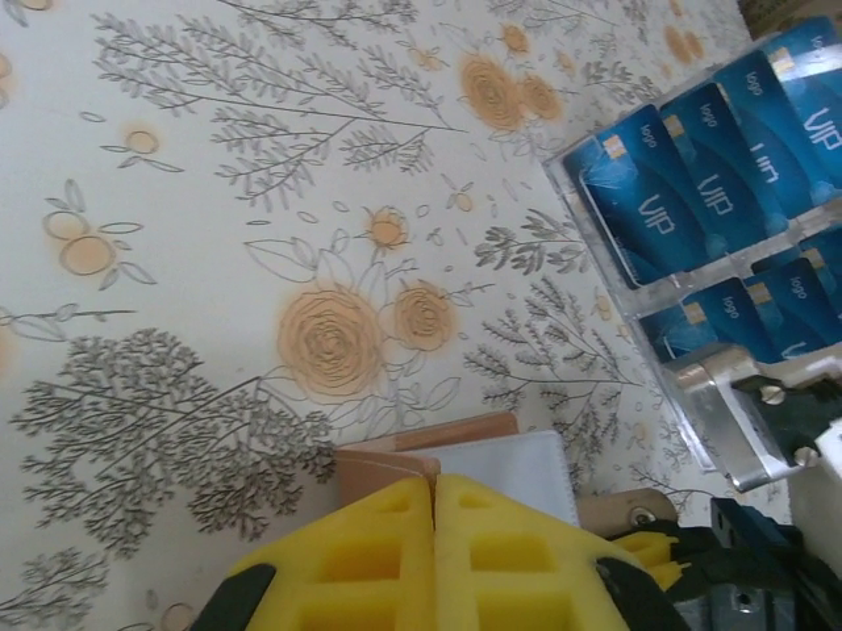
**Question:** Which way, right or left, is the wrong direction to pan the camera to centre the credit cards located at x=711, y=183?
**Answer:** Left

**Question:** To separate the credit cards located at x=711, y=183 from the gripper, is it good advice to move the credit cards located at x=711, y=183 toward the camera image's right?
**Answer:** Yes

